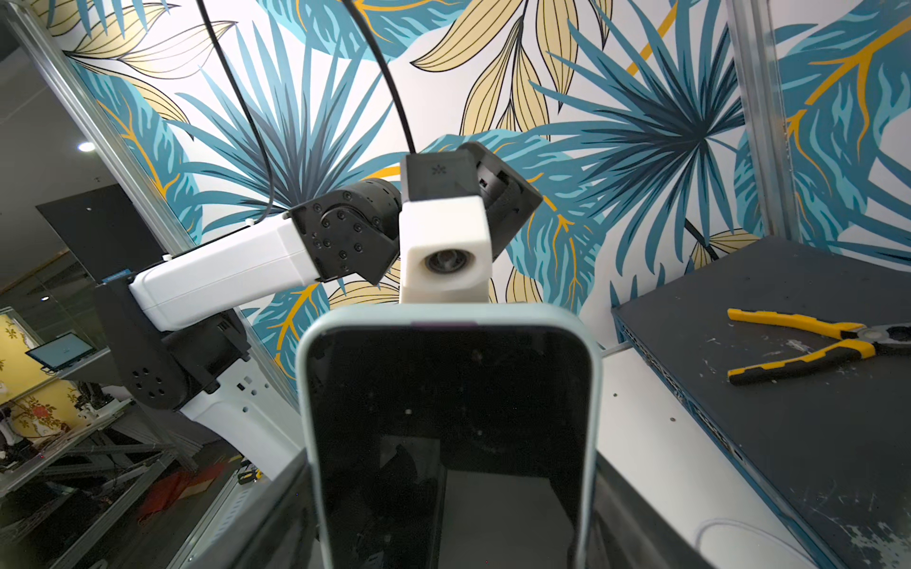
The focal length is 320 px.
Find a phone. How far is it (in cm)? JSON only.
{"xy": [450, 398], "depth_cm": 7.6}
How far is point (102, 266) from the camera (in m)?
0.629
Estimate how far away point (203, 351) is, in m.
0.316
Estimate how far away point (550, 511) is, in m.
0.082
